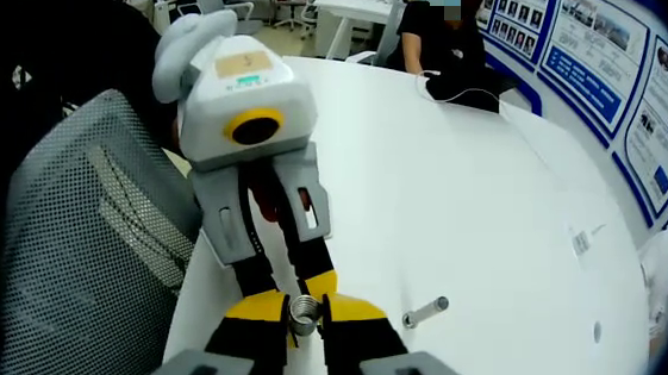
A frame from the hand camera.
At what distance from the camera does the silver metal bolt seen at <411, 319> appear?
7in
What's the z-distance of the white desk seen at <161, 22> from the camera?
93in
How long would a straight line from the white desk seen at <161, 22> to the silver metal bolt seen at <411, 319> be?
143in
